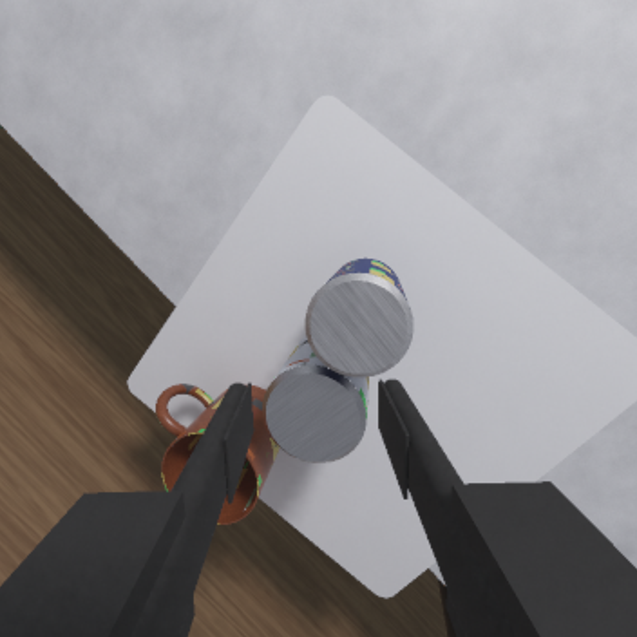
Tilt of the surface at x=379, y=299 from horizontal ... 1 degree
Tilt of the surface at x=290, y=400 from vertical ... 90 degrees
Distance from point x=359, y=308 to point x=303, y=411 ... 3in
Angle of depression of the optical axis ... 73 degrees
